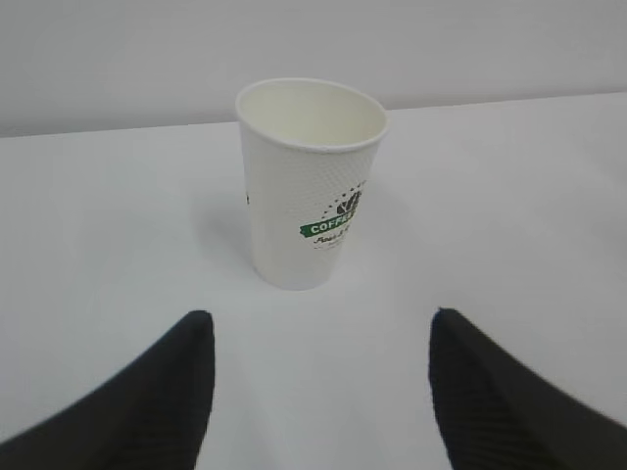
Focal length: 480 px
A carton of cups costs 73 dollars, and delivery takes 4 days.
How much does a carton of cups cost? A carton of cups costs 73 dollars.
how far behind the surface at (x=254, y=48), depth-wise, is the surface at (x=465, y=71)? 11.2 cm
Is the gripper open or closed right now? It is open.
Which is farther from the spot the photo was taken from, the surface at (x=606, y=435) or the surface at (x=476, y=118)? The surface at (x=476, y=118)
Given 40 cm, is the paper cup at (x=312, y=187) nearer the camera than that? Yep
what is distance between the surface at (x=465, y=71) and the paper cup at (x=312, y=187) 41.5 cm
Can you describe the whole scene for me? A white paper cup with a green coffee label stands upright on a plain white surface. Two dark gripper fingers reach in from the bottom corners of the view. Nothing else is on the surface.
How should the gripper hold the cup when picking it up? Gently by the sides, without crushing it.
